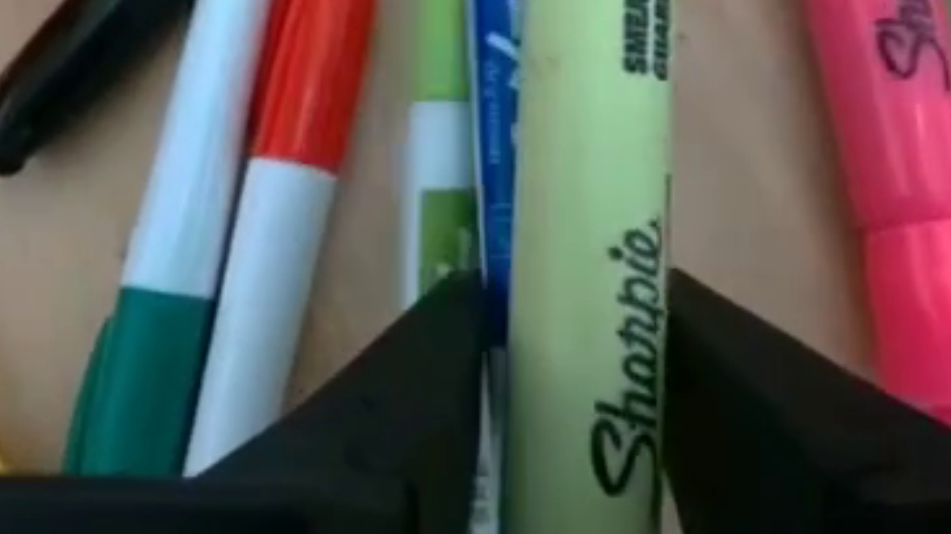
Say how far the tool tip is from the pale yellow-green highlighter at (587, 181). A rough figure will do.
~0.03 m
